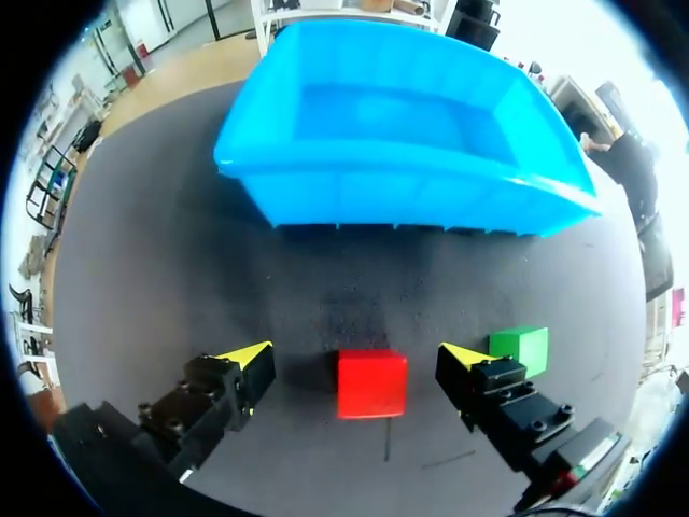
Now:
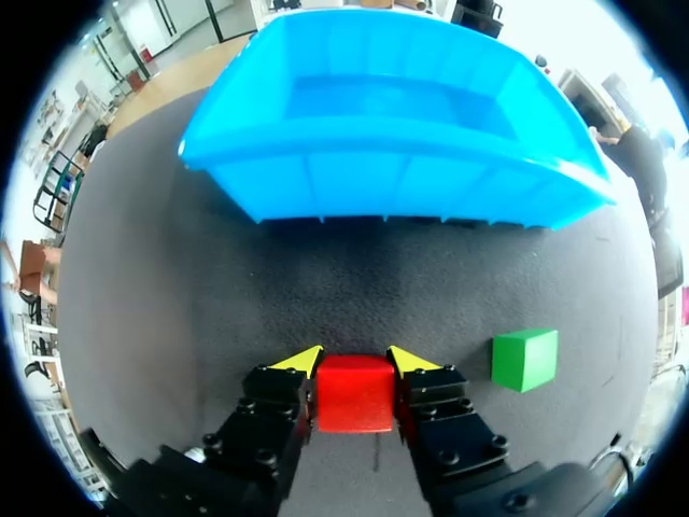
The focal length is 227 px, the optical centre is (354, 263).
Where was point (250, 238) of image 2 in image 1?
[266, 241]
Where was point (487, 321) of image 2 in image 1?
[483, 320]
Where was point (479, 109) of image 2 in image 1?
[477, 123]
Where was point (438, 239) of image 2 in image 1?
[440, 246]
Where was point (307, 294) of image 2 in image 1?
[323, 296]
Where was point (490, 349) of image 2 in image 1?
[487, 345]
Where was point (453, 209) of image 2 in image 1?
[456, 220]
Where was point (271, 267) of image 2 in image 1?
[288, 270]
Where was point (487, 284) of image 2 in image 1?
[483, 287]
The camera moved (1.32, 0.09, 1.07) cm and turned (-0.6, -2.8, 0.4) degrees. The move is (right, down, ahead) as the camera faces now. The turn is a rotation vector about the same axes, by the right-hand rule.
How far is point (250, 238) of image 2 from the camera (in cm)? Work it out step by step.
Match in image 1: (266, 241)
Lens distortion: too large to triangulate
Depth ≈ 11.9 cm
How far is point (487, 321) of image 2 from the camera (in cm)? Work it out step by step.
Match in image 1: (483, 320)
Lens distortion: too large to triangulate
Depth ≈ 11.1 cm
